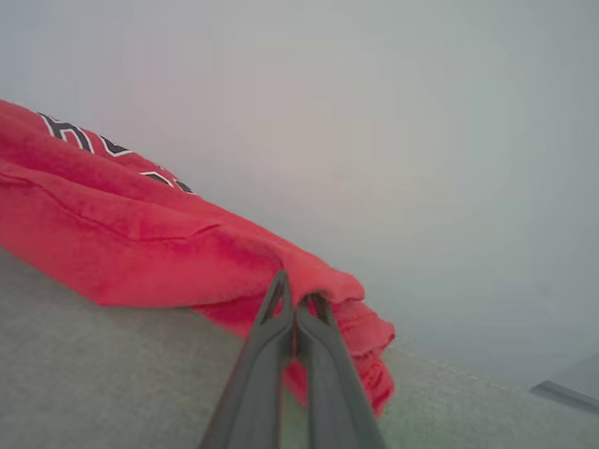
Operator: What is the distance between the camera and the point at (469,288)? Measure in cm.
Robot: Roughly 30.5 cm from the viewpoint.
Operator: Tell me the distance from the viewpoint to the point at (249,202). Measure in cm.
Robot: It's about 29.6 cm away.
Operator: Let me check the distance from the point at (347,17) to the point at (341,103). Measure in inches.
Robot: Estimated: 2.1 in.
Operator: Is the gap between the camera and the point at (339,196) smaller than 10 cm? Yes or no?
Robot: No
